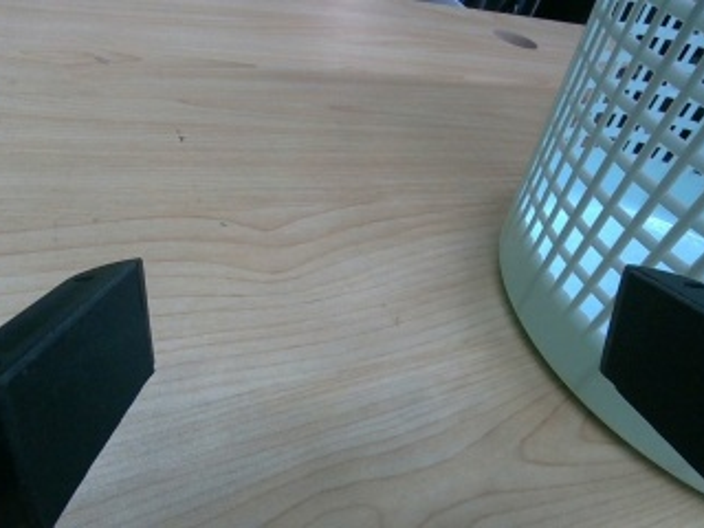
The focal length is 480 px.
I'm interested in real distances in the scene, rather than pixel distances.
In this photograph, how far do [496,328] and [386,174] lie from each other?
0.10 meters

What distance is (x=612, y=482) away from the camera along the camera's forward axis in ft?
0.52

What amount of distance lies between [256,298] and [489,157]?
0.630ft

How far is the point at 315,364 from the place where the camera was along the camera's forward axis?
160 mm

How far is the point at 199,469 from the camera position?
0.415ft

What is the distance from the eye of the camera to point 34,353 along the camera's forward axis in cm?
5.8

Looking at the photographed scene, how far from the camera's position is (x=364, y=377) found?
16.2 cm

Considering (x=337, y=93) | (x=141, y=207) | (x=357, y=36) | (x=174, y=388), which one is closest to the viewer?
(x=174, y=388)

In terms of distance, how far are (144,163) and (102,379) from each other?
0.16 m

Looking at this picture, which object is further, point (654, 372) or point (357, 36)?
point (357, 36)

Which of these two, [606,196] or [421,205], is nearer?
[606,196]

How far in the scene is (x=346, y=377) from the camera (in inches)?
6.28

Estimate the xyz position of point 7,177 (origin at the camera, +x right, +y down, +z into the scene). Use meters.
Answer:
(-0.139, -0.035, 0.184)

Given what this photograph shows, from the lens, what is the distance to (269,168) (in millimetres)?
233

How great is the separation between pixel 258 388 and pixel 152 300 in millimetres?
49

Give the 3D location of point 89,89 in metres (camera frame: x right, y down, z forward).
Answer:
(-0.139, -0.092, 0.243)

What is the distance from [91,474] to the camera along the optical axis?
119 mm

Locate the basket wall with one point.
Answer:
(658, 166)
